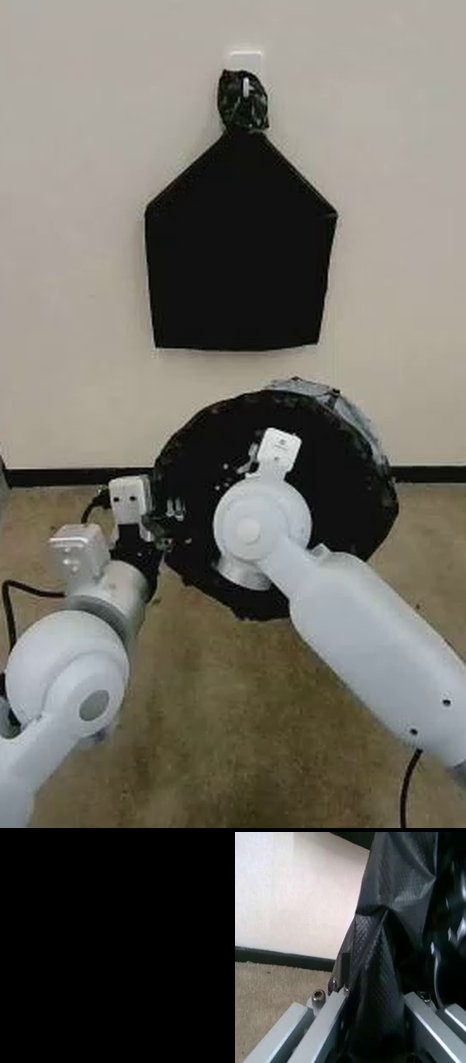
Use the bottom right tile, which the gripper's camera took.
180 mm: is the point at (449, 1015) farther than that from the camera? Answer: no
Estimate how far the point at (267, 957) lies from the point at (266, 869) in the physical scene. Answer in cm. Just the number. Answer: 25.2
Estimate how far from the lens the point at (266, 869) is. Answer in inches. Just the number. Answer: 16.3
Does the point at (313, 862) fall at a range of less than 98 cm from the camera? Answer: yes
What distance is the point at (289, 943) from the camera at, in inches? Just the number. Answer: 21.9
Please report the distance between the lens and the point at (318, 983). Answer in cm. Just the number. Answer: 61.6
